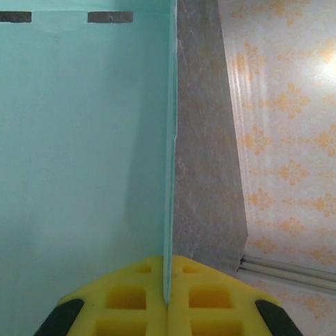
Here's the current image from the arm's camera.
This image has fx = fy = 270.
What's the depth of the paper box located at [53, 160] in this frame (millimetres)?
About 137 millimetres.
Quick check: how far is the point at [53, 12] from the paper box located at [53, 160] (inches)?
3.3 inches
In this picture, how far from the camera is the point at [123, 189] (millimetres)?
130 millimetres from the camera.
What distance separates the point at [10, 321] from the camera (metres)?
Close to 0.128 metres.
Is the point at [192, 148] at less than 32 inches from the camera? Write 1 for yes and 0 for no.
1
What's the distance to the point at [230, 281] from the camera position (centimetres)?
Somewhere near 7.2 centimetres.
